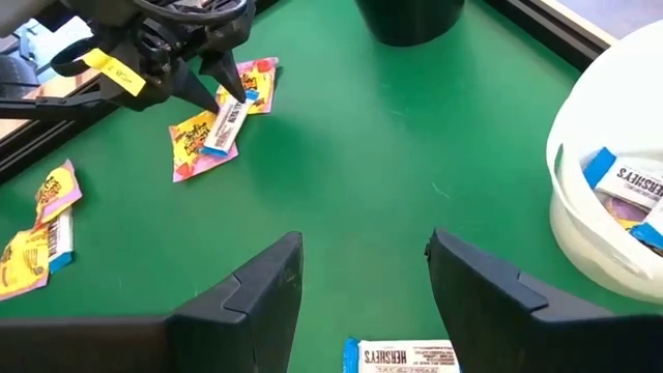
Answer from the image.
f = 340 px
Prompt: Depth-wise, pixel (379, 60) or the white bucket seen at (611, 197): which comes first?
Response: the white bucket seen at (611, 197)

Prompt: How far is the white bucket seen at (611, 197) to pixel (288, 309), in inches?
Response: 10.4 in

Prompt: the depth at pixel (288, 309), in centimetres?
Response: 8.3 cm

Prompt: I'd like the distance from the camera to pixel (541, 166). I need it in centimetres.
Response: 27.3 cm

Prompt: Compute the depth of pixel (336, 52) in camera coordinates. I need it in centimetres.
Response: 39.8 cm

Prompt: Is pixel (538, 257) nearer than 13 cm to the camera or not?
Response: no

